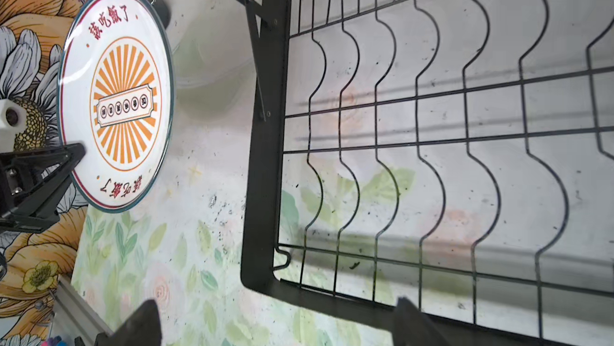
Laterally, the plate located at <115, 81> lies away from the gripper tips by 15.6 cm left.
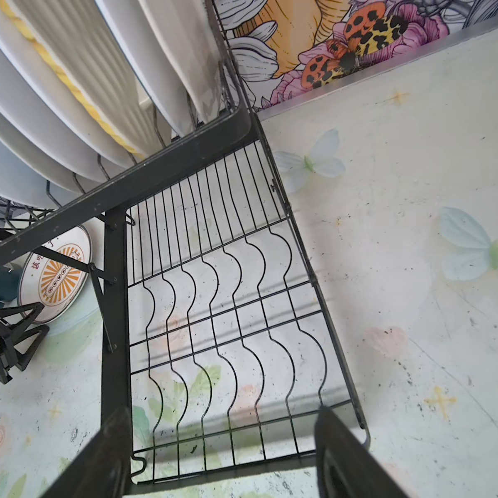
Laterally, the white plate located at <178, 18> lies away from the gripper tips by 1.9 cm left.
